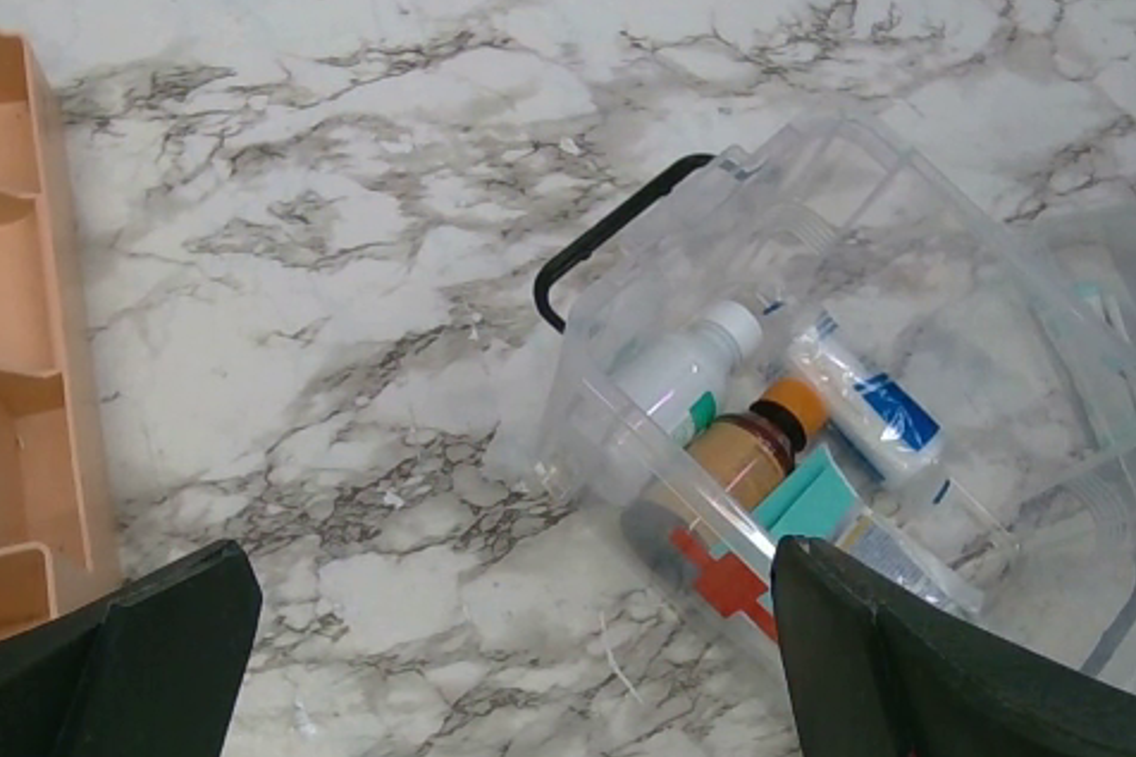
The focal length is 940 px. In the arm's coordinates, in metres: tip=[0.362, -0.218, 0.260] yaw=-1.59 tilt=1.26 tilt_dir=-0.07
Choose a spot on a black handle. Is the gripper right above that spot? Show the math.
Black handle: at (540, 299)
Where the gripper would land: (445, 716)
Error right in the picture ≈ 0.026 m
Error up in the picture ≈ 0.143 m
Picture right, in the arm's axes = (cos(yaw), sin(yaw)) = (cos(-1.59), sin(-1.59)) = (-0.019, -1.000)
Picture up, in the arm's axes = (-sin(yaw), cos(yaw)) = (1.000, -0.019)
Move = error right × picture right + error up × picture up = 0.026 × (-0.019, -1.000) + 0.143 × (1.000, -0.019) = (0.143, -0.029) m
Target = tip + move = (0.362, -0.218) + (0.143, -0.029) = (0.505, -0.247) m
Length of the move = √(0.143² + (-0.029)²) = 0.146 m
Lined up (within 0.02 m)? 0.146 ≥ 0.02, so no
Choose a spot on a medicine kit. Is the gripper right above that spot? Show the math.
Medicine kit: at (1008, 454)
Where the gripper would land: (445, 716)
Error right in the picture ≈ 0.268 m
Error up in the picture ≈ 0.123 m
Picture right, in the arm's axes = (cos(yaw), sin(yaw)) = (cos(-1.59), sin(-1.59)) = (-0.019, -1.000)
Picture up, in the arm's axes = (-sin(yaw), cos(yaw)) = (1.000, -0.019)
Move = error right × picture right + error up × picture up = 0.268 × (-0.019, -1.000) + 0.123 × (1.000, -0.019) = (0.118, -0.270) m
Target = tip + move = (0.362, -0.218) + (0.118, -0.270) = (0.480, -0.488) m
Length of the move = √(0.118² + (-0.270)²) = 0.295 m
Lined up (within 0.02 m)? 0.295 ≥ 0.02, so no
